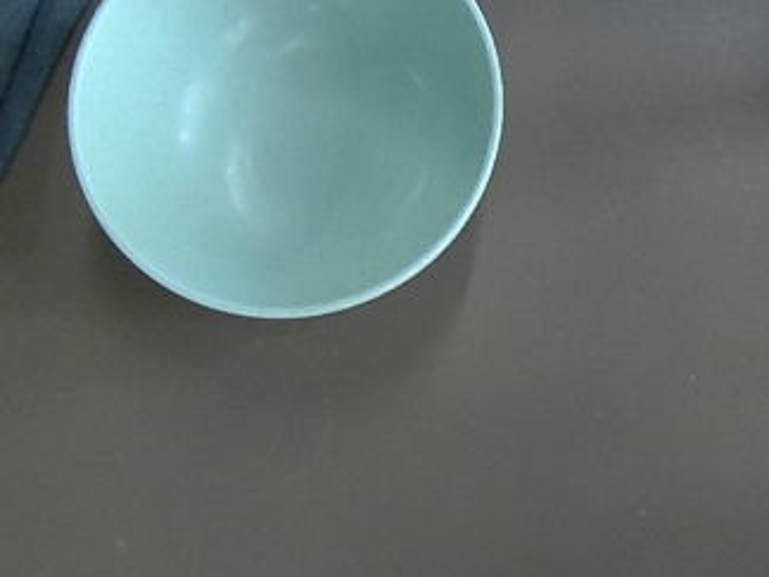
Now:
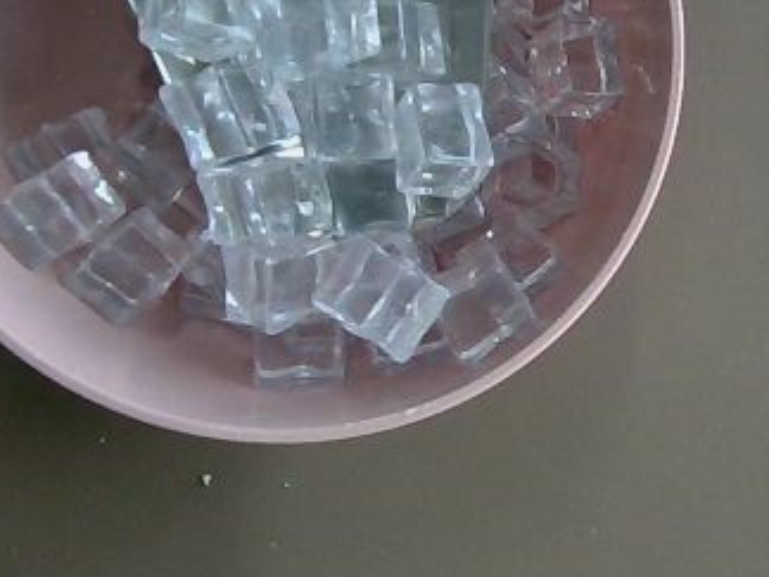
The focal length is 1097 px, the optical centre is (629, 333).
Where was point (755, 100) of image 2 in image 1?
out of view
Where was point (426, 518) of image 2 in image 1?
out of view
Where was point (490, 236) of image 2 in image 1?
out of view
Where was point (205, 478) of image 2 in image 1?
out of view
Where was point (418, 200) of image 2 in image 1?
out of view
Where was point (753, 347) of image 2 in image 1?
out of view
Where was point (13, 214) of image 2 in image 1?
out of view
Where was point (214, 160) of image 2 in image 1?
out of view
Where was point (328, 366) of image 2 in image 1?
out of view
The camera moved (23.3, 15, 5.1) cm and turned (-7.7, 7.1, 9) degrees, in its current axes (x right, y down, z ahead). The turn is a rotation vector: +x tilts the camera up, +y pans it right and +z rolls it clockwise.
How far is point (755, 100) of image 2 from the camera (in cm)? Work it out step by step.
In image 1: out of view, so can't triangulate
Depth ≈ 38.4 cm
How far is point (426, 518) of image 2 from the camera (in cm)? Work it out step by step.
In image 1: out of view, so can't triangulate
Depth ≈ 37.0 cm
